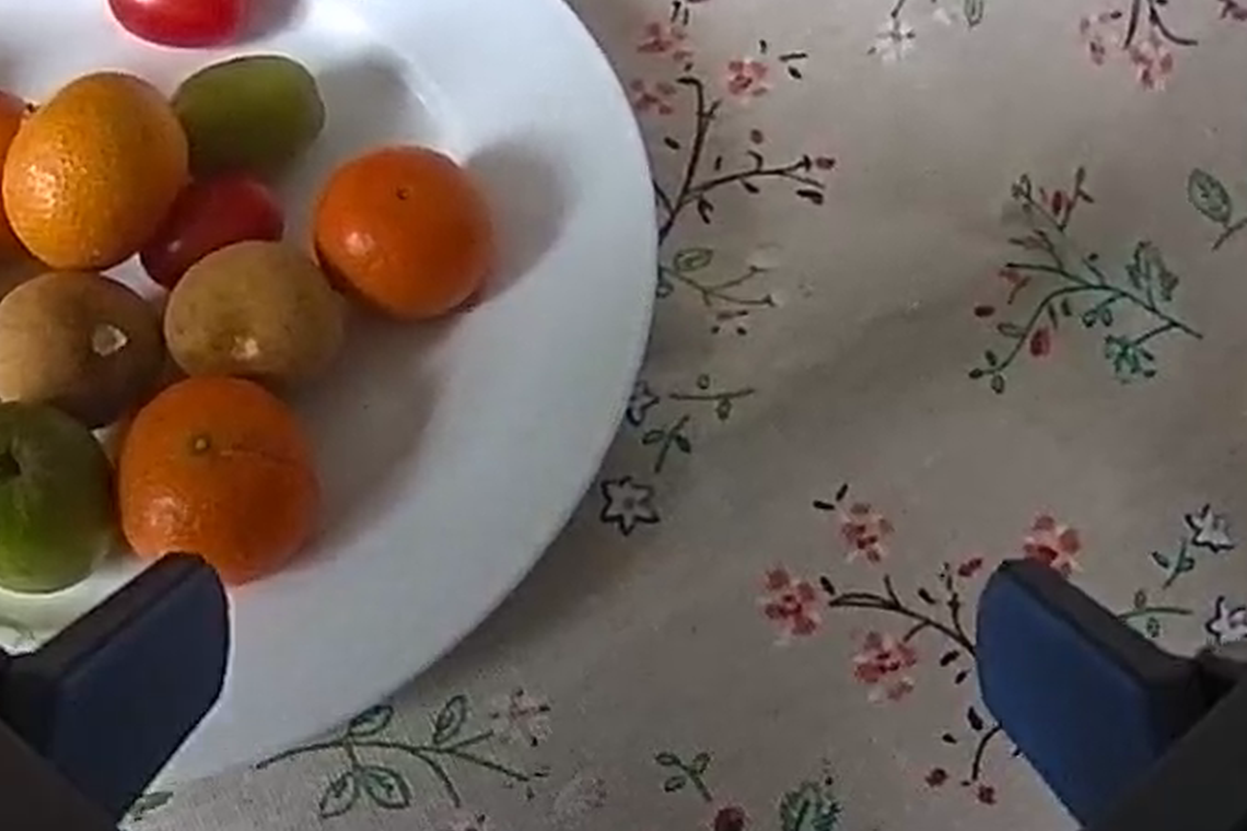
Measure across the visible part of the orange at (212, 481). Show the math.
Real size ~ 3.0 cm
Edges: (118, 481), (317, 481)
Size in the image = 317 - 118 = 199 px
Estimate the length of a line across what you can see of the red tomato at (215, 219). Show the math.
Real size ~ 2.6 cm
Edges: (142, 252), (273, 194)
Size in the image = sqrt((273 - 142)**2 + (252 - 194)**2) = 143 px
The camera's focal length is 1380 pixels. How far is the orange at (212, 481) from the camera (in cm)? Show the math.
Distance = focal length * real size / size in the image = 1380 * 3.0 / 199 = 20.8 cm
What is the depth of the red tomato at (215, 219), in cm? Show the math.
Distance = focal length * real size / size in the image = 1380 * 2.6 / 143 = 25.1 cm
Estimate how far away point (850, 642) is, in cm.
21.1
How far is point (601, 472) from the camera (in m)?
0.225
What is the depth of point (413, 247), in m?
0.225
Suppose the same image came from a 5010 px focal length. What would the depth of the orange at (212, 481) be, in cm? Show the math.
Distance = focal length * real size / size in the image = 5010 * 3.0 / 199 = 75.5 cm
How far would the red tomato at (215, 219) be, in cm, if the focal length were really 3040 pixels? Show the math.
Distance = focal length * real size / size in the image = 3040 * 2.6 / 143 = 55.3 cm
